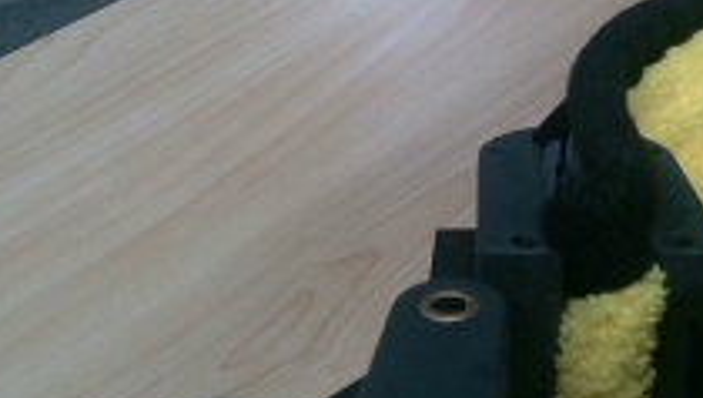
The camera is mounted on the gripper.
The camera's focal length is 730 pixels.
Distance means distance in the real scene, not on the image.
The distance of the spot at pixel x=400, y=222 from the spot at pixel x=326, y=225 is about 2.6 cm.
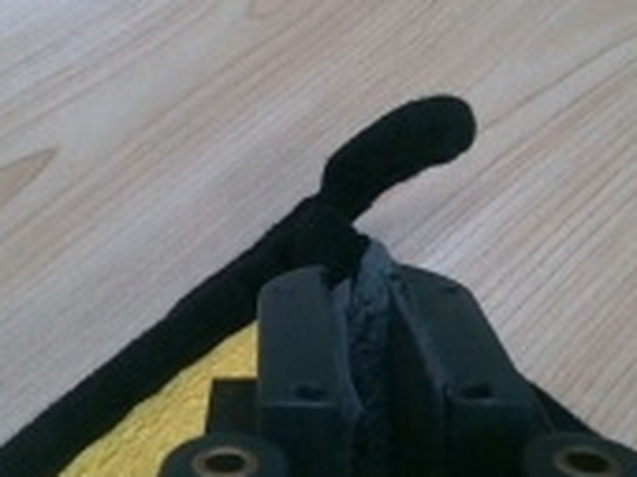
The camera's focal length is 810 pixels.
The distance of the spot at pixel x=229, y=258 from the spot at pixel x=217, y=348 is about 2.1 cm.
